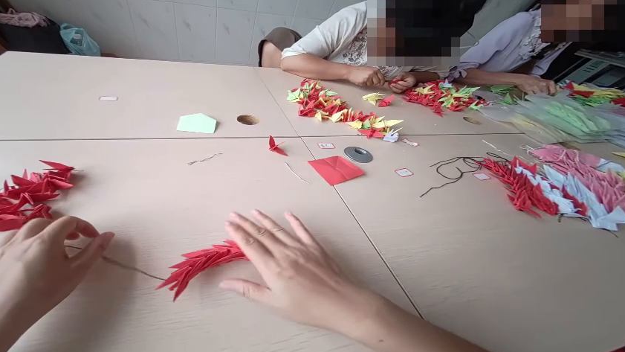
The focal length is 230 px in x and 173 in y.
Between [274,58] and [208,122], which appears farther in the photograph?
[274,58]

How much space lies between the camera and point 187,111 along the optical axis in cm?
47.9

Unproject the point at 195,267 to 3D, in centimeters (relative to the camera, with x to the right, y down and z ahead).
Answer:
(-12.5, 13.1, 23.2)

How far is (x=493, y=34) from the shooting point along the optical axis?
1.136 metres

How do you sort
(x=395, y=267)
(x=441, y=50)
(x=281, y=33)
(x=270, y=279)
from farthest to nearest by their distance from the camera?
(x=281, y=33), (x=441, y=50), (x=395, y=267), (x=270, y=279)

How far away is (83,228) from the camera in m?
0.211

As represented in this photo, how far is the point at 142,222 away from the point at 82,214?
3.28 inches

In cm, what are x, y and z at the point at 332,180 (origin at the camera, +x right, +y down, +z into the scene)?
(3.2, 1.0, 45.2)

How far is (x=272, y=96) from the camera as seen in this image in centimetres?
66.2

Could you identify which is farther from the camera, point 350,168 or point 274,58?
point 274,58

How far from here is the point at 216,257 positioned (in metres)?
0.252

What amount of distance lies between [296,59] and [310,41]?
77 millimetres

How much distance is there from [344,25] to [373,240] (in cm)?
85.8

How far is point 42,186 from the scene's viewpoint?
0.236 m

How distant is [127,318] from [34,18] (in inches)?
67.14

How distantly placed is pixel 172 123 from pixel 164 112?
0.173ft

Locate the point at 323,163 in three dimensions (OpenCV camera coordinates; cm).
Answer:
(1.8, -3.2, 48.1)

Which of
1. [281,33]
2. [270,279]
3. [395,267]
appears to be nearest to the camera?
[270,279]

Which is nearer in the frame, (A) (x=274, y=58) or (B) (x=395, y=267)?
(B) (x=395, y=267)

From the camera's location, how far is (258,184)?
38.6cm

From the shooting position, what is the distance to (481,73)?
122.5 cm

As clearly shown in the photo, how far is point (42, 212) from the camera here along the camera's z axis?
21.9cm

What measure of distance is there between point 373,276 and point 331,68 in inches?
32.05
